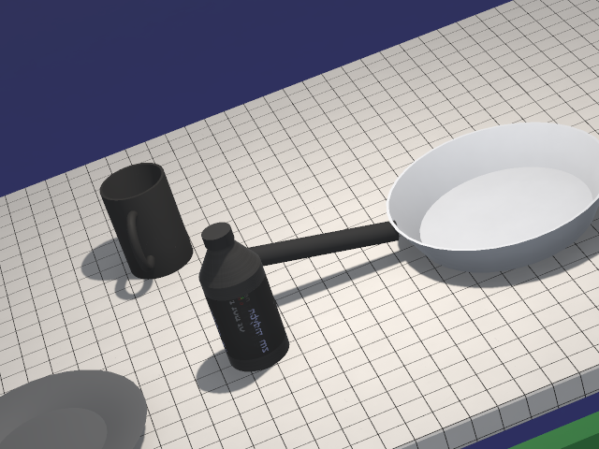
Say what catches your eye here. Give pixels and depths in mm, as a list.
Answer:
- mug (146, 221): 1836 mm

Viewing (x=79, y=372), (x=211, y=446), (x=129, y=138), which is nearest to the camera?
(x=211, y=446)

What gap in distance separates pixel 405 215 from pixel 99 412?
0.39 metres

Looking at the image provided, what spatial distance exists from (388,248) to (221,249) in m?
0.25

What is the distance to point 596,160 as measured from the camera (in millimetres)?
1773

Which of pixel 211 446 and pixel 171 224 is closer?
pixel 211 446

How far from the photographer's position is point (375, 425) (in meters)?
1.56

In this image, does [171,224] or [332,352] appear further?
[171,224]

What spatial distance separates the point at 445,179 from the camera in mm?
1854

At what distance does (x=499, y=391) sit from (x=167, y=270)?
474mm

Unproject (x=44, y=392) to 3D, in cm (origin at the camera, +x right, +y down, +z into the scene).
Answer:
(-26.2, 17.2, 172.7)

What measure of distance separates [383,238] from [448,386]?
0.752ft

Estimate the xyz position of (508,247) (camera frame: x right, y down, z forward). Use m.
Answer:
(0.207, 0.023, 1.663)

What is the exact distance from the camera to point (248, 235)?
1.90 meters

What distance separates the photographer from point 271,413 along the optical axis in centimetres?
161.3

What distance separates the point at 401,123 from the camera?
2016mm

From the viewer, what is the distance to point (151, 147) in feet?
7.03

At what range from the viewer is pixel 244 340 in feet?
5.44
